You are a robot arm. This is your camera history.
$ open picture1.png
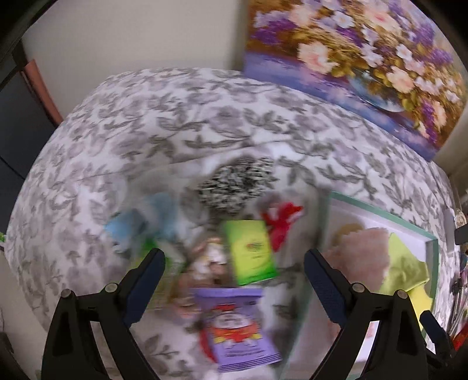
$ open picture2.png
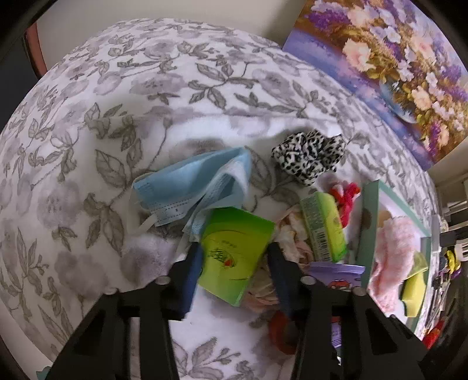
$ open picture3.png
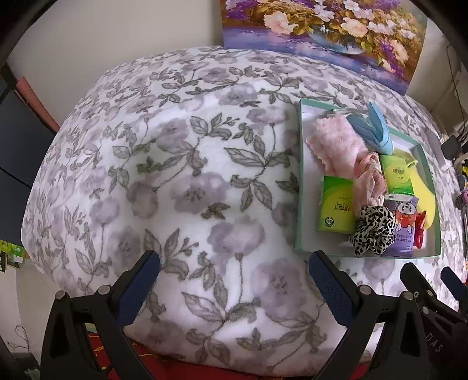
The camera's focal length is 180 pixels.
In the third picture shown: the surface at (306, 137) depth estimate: 9.6 inches
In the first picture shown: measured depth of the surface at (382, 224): 8.0 inches
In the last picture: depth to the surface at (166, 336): 6.5 inches
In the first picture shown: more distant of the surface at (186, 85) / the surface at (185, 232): the surface at (186, 85)
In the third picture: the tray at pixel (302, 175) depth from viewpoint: 8.0 inches
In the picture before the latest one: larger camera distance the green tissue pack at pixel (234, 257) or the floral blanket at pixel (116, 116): the floral blanket
